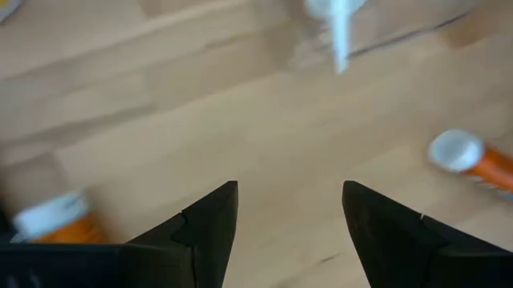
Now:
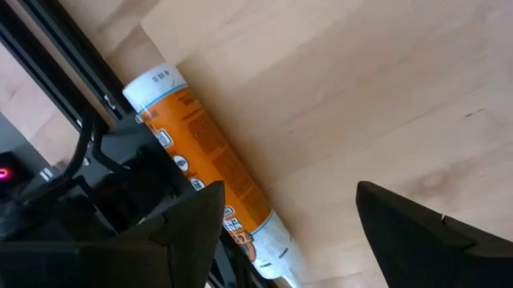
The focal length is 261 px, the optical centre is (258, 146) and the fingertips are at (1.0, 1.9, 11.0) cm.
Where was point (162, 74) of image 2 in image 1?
[70, 203]
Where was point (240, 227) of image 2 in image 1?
out of view
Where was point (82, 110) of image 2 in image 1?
out of view
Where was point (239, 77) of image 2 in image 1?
[135, 209]
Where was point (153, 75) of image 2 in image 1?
[61, 204]
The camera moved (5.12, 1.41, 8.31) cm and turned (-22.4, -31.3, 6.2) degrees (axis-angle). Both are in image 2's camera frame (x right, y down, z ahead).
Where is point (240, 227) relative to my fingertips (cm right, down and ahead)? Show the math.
In image 1: out of view, so can't triangulate
Depth ≈ 24.8 cm
Right of the camera = (x - centre x) × depth / focal length = (240 - 258) × 24.8 / 261 = -1.7 cm
Down from the camera = (y - centre y) × depth / focal length = (227 - 146) × 24.8 / 261 = 7.7 cm
From the fingertips = (right, down, depth) - fingertips = (-1.7, 7.7, 24.8) - (1.0, 1.9, 11.0) = (-2.7, 5.8, 13.8) cm
Between the fingers? no
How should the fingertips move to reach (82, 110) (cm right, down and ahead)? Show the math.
In image 1: out of view, so can't triangulate
Depth ≈ 27.1 cm
Right of the camera ≈ -18.5 cm
Down from the camera ≈ -3.8 cm
From the fingertips = (right, down, depth) - fingertips = (-18.5, -3.8, 27.1) - (1.0, 1.9, 11.0) = (-19.5, -5.7, 16.1) cm
Between the fingers? no
